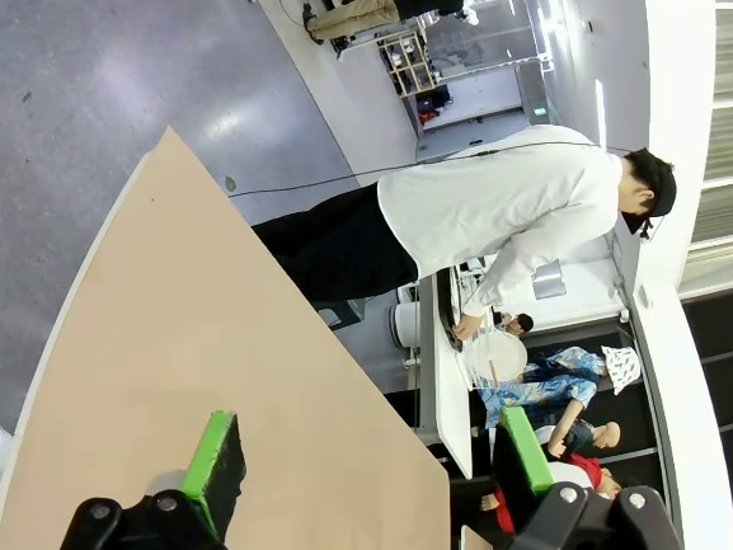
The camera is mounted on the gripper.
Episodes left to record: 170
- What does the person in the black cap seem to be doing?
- Working with something on a table
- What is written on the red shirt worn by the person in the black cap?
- Their shirt is white, not red.
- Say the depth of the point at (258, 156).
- 2.24 m
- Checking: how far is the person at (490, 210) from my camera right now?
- 1.11 m
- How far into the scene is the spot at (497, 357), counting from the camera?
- 1.96 m
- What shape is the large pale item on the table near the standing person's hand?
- Round
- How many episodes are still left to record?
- 170 episodes
